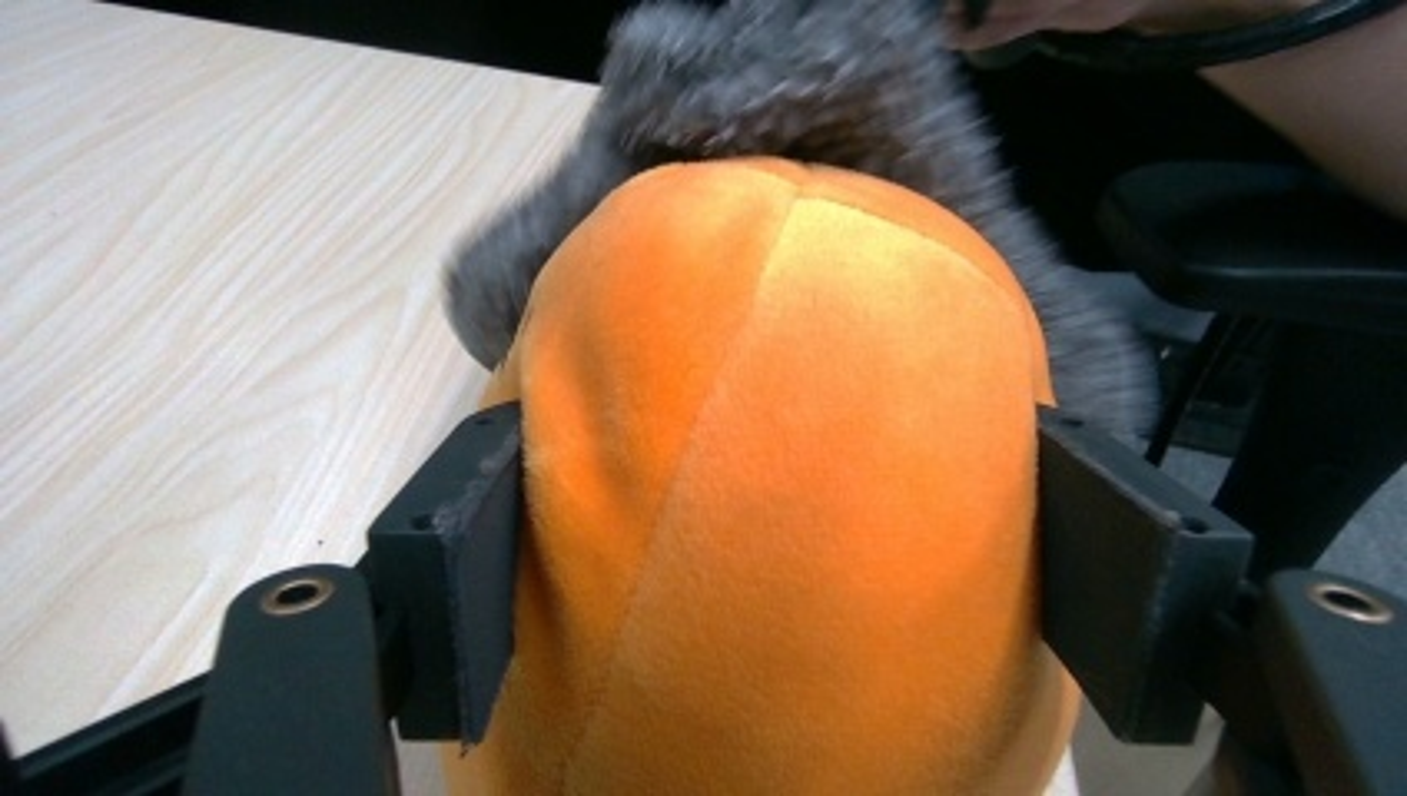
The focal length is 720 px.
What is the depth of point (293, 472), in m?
0.216
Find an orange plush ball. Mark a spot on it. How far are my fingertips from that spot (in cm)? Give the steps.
Where the fingertips would meet: at (764, 445), depth ~ 11.4 cm
Orange plush ball: at (774, 373), depth ~ 7.8 cm
Forward = object depth - fingertip depth = 7.8 - 11.4 = -3.6 cm
Right of the fingertips ~ -0.2 cm
Down from the fingertips ~ -1.0 cm
Total distance = sqrt(forward**2 + right**2 + down**2) = sqrt((-3.6)**2 + (-0.2)**2 + (-1.0)**2) = 3.7 cm
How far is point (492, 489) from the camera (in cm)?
7.6
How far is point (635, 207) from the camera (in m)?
0.090
